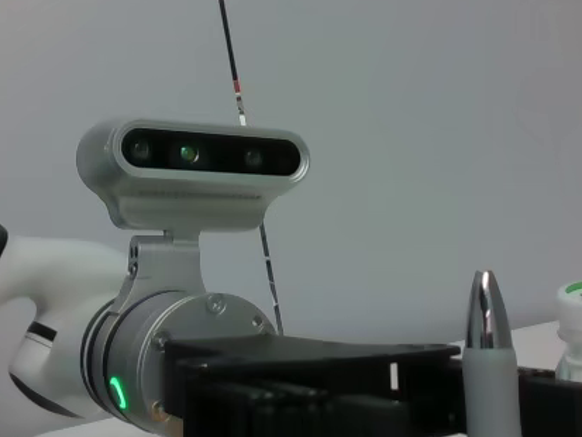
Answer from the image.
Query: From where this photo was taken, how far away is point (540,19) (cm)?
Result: about 75.1 cm
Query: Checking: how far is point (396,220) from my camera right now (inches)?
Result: about 30.5 in
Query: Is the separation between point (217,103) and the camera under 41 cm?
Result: no
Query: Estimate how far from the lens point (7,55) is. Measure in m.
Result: about 0.703 m
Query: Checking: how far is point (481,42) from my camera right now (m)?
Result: about 0.749 m
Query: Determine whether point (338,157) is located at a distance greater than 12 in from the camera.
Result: yes
